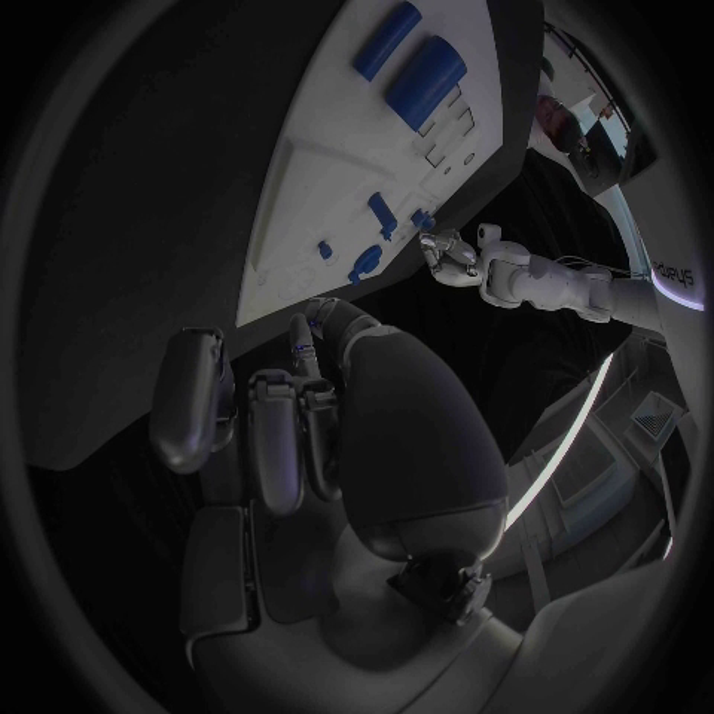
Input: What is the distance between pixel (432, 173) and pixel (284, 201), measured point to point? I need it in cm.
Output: About 22.8 cm.
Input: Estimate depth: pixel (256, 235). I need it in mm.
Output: Maybe 147 mm.
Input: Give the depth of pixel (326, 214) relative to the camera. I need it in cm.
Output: I'd say 17.2 cm.
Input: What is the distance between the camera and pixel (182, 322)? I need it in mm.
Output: About 162 mm.
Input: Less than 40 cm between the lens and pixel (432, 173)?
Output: yes
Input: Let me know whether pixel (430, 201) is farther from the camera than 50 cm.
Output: no
